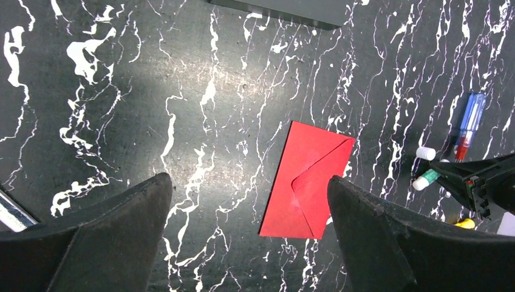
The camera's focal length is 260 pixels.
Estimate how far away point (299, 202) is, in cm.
37.6
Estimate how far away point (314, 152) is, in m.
0.37
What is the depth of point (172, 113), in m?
0.29
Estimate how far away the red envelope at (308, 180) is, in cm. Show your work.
Real size ≈ 16.2 cm
Endpoints: (292, 236), (323, 130)
Size in the image = √((323 - 292)² + (236 - 130)²) = 110 px
Distance = focal length × real size / size in the image = 260 × 16.2 / 110 = 38.3 cm
